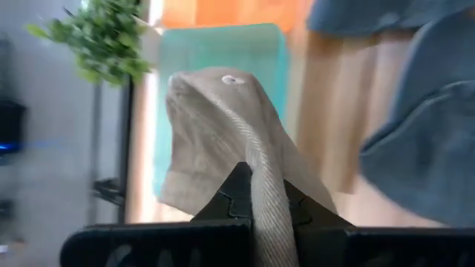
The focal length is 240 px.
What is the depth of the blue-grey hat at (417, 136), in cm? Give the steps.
Real span ≈ 20.0 cm
Endpoints: (417, 33), (417, 213)
Span in pixels = 213 − 33 = 180 px
Depth = focal length × real span / span in pixels = 240 × 20.0 / 180 = 26.7 cm
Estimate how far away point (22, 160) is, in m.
2.20
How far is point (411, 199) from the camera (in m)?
0.27
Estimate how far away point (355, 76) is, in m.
0.31
